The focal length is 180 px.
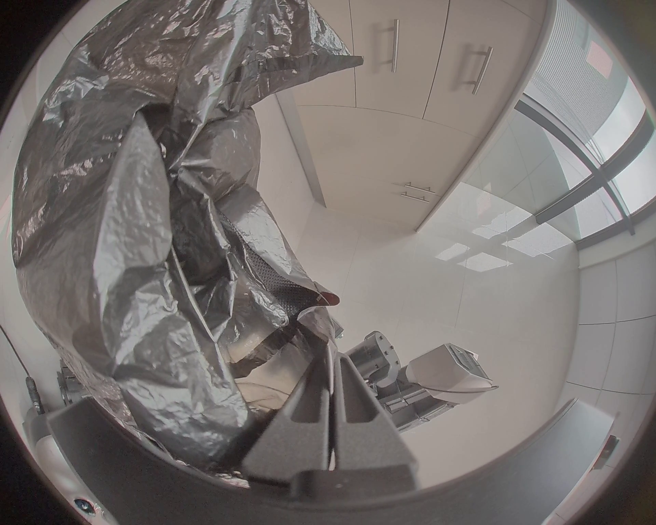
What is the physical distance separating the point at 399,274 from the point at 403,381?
3.071 ft

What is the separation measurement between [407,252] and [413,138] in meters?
0.746

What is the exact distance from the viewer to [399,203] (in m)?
0.931

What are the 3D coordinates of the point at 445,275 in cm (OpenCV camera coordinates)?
(78.2, 8.1, 104.7)

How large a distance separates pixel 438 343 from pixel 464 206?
40.85 inches

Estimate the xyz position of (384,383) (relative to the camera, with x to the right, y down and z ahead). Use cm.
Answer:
(6.5, 14.0, 17.8)

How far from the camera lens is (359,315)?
1.080 m

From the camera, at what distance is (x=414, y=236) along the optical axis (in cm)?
114.0

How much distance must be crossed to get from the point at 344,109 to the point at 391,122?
165mm

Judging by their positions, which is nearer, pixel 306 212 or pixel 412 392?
pixel 412 392

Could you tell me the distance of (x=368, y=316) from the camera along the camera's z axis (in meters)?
1.071

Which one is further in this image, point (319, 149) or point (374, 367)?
point (319, 149)

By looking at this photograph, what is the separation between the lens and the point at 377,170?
749 millimetres

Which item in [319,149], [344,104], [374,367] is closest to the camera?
[374,367]

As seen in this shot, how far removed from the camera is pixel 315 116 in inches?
21.54

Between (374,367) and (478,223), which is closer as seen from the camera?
(374,367)

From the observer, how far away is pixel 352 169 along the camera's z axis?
79.4 centimetres

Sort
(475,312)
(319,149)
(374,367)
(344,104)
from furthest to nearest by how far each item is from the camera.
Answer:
1. (475,312)
2. (319,149)
3. (344,104)
4. (374,367)

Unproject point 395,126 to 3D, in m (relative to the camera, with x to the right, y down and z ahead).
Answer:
(0.232, -0.474, 0.495)

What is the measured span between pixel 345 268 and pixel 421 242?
55.5 centimetres

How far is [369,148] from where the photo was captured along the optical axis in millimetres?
634

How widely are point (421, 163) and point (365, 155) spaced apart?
0.240 meters

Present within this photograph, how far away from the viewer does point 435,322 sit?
3.254 ft
